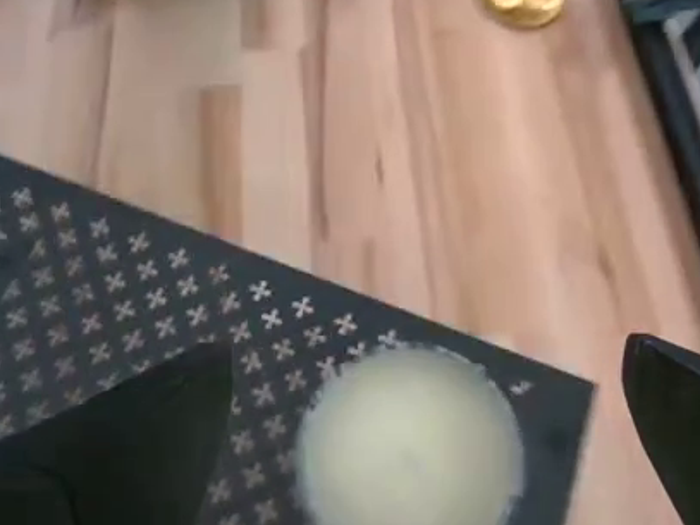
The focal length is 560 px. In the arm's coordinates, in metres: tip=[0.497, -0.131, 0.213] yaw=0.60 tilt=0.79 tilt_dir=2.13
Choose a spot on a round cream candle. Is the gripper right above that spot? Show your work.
Round cream candle: at (411, 451)
Going straight down, the gripper lands at: (411, 404)
Gap right in the picture ≈ -0.001 m
Gap up in the picture ≈ -0.012 m
Picture right, in the arm's axes = (cos(yaw), sin(yaw)) = (cos(0.60), sin(0.60)) = (0.825, 0.565)
Picture up, in the arm's axes = (-sin(yaw), cos(yaw)) = (-0.565, 0.825)
Move = gap right * picture right + gap up * picture up = -0.001 * (0.825, 0.565) + (-0.012) * (-0.565, 0.825) = (0.006, -0.010) m
Target = tip + move = (0.497, -0.131) + (0.006, -0.010) = (0.503, -0.141) m
Length of the move = sqrt(0.006^2 + (-0.010)^2) = 0.012 m
Lined up (within 0.02 m)? 0.012 < 0.02, so yes
